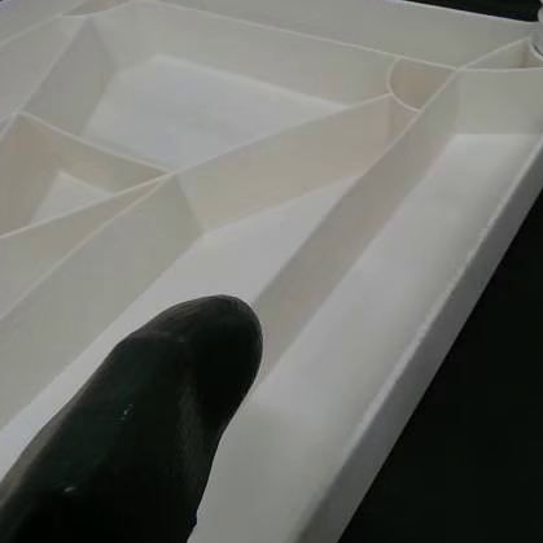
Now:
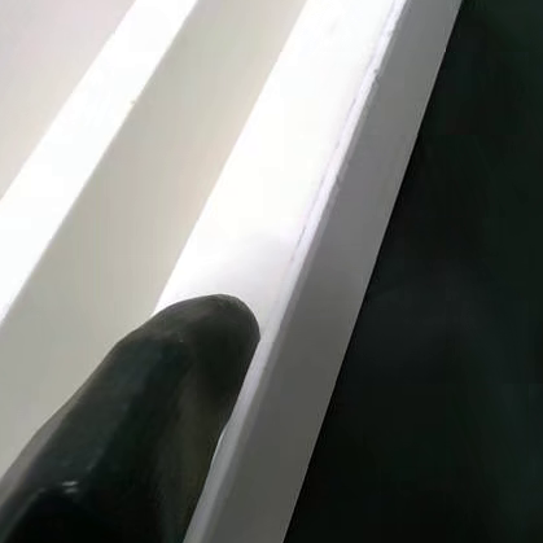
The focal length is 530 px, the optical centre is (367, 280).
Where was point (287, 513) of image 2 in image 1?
out of view
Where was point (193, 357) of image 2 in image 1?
on the gripper
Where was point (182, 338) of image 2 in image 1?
on the gripper
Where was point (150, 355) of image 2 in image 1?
on the gripper
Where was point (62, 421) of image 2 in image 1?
on the gripper
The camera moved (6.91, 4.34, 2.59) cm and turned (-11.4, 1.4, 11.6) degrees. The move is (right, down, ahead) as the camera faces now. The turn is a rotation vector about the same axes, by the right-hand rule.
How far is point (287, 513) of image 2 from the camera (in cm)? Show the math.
Match in image 1: out of view, so can't triangulate
Depth ≈ 9.2 cm
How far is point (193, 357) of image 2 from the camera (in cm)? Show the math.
Match in image 1: it moves with the camera, so can't triangulate
Depth ≈ 7.0 cm
